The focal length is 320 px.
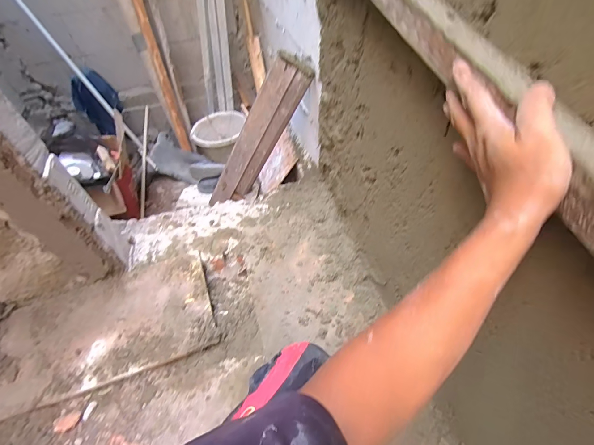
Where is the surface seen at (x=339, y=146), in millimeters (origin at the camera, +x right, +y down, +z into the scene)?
(115, -208, 863)

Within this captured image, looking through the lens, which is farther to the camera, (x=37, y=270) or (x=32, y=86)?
(x=32, y=86)

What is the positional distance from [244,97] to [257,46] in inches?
10.90

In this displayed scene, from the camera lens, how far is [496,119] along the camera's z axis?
0.285 m

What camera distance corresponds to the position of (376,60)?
1.855ft

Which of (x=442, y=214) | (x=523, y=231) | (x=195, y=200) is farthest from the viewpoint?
(x=195, y=200)

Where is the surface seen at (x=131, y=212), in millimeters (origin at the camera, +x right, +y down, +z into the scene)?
(-674, -41, 1288)

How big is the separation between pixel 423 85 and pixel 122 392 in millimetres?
1015

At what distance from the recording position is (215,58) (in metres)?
1.528

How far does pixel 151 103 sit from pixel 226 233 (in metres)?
1.223

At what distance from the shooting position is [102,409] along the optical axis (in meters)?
0.833

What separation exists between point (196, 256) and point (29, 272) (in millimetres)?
449

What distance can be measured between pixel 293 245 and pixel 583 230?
780 millimetres

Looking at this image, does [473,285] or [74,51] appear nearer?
[473,285]

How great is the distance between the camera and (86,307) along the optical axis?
0.936 m

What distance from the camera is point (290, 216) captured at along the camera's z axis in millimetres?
1067

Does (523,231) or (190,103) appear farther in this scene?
(190,103)

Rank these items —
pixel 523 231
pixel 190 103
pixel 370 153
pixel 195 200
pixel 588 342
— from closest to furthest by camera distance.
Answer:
1. pixel 523 231
2. pixel 588 342
3. pixel 370 153
4. pixel 195 200
5. pixel 190 103

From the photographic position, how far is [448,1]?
1.221 feet

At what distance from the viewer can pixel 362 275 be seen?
881mm

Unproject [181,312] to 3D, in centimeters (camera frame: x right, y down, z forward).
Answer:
(-33.9, 26.7, 93.0)

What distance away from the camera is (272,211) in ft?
3.685

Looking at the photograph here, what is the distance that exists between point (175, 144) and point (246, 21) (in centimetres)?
74.0
